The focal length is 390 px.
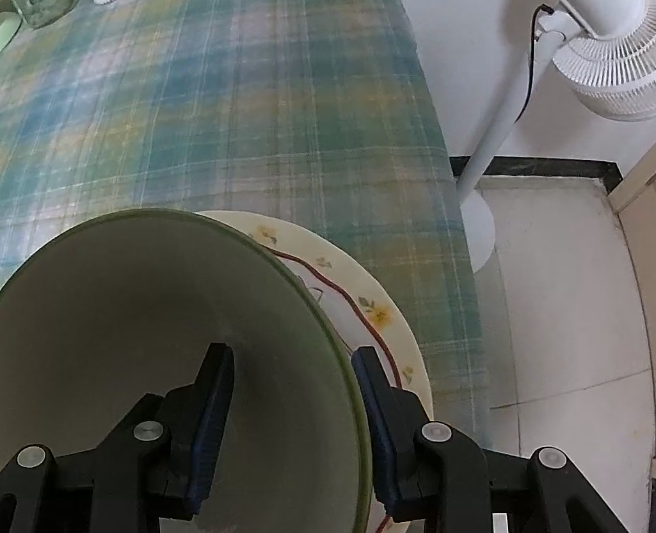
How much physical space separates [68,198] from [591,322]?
1.17 m

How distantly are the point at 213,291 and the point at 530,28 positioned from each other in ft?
2.49

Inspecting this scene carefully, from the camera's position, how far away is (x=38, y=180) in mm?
256

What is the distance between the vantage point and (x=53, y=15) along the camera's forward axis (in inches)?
13.40

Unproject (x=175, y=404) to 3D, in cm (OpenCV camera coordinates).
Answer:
(-3.6, 3.3, 8.5)

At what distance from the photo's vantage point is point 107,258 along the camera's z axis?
0.11 m

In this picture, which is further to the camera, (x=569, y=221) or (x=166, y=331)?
(x=569, y=221)

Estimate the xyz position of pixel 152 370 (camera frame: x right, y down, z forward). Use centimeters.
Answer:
(-6.0, 3.6, 12.4)

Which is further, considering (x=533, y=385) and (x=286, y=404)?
(x=533, y=385)

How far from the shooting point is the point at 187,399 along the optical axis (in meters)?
0.09

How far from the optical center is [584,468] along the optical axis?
792 mm

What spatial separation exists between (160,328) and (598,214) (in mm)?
1295

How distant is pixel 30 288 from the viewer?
9.9 cm

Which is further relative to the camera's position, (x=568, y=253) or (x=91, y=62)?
(x=568, y=253)

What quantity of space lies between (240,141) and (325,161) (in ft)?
0.20

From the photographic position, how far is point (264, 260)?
0.297 feet

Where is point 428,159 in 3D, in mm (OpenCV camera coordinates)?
(67, -70, 248)

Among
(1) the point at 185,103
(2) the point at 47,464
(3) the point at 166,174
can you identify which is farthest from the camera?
(1) the point at 185,103

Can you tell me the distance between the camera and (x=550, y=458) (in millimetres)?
68

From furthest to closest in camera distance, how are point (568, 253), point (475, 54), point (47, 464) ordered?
1. point (568, 253)
2. point (475, 54)
3. point (47, 464)

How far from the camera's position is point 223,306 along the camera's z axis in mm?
112

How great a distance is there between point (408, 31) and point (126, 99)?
0.25 meters

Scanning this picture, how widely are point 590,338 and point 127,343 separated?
1.13 m
